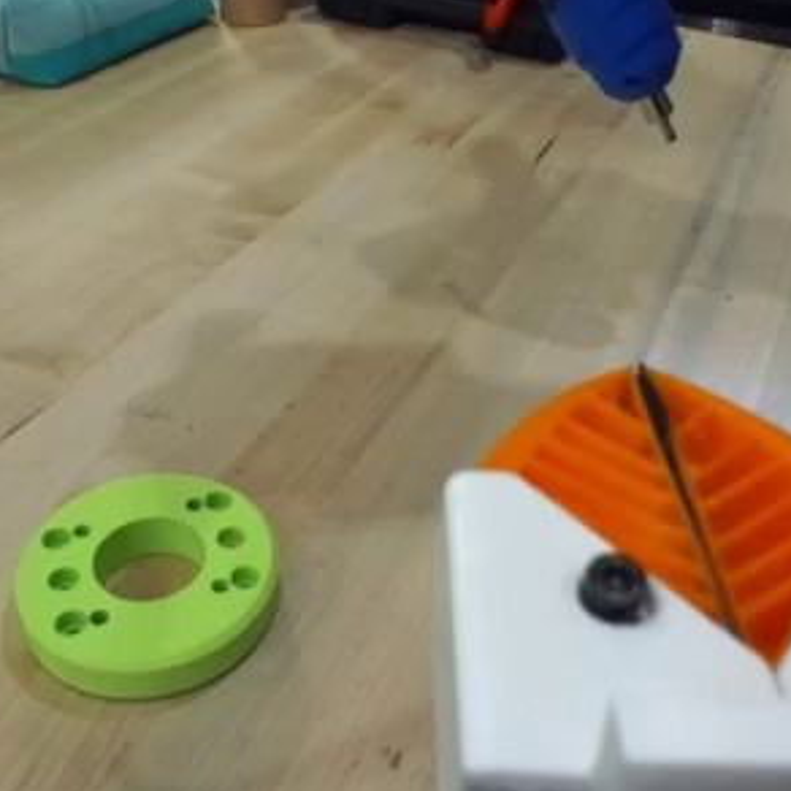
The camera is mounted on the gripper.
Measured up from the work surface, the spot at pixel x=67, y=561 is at 0.02 m.
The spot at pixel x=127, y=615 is 0.02 m above the work surface.
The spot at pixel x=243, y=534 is 0.02 m above the work surface.
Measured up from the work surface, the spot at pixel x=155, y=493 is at 0.02 m.
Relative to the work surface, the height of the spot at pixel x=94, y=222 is 0.00 m.
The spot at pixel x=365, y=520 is 0.00 m above the work surface.
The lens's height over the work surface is 0.28 m.
